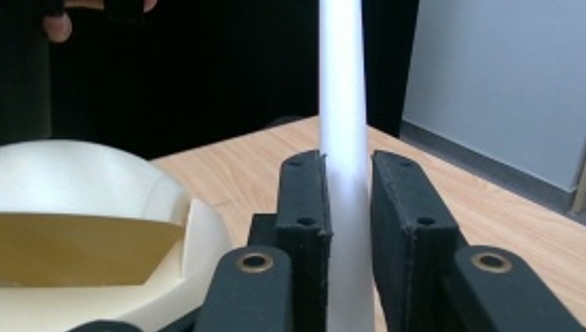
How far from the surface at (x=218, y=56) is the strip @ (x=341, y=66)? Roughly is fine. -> ~99 cm
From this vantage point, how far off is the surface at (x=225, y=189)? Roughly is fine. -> ~54 cm
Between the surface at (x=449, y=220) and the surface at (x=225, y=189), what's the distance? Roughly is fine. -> ~48 cm
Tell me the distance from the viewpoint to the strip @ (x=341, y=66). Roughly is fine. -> ~11 cm
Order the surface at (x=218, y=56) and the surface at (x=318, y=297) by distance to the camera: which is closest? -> the surface at (x=318, y=297)
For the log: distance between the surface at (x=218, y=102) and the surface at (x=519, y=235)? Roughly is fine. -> ~80 cm
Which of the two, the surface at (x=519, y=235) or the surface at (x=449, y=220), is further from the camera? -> the surface at (x=519, y=235)
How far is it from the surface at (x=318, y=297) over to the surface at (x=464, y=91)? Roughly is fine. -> ~174 cm
